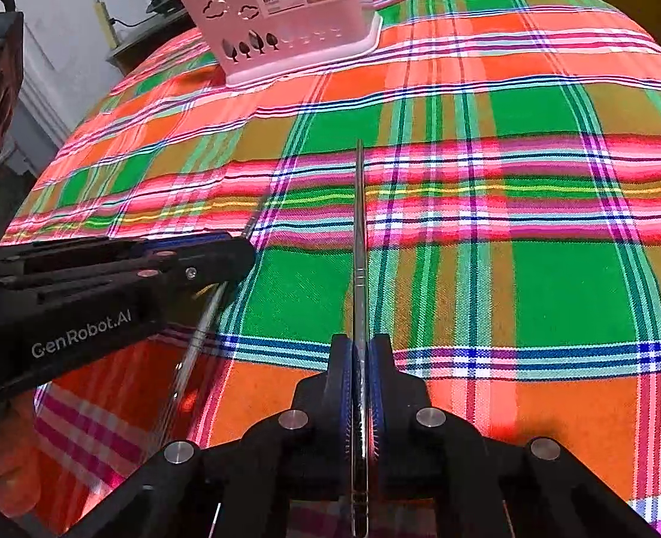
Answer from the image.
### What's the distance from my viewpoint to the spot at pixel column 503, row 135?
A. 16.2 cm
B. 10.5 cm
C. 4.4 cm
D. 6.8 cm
A

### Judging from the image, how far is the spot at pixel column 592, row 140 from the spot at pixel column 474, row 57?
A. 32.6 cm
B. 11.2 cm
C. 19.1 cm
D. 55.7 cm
B

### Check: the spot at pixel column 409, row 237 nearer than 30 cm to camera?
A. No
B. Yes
B

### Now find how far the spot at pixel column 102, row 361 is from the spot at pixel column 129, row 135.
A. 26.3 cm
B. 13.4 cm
A

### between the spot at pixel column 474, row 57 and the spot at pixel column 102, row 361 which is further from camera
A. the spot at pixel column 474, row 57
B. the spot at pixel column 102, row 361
A

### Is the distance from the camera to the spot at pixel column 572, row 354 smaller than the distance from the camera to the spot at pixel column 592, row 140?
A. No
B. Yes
B

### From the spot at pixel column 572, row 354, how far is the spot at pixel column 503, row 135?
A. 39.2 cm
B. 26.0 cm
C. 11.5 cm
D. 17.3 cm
C

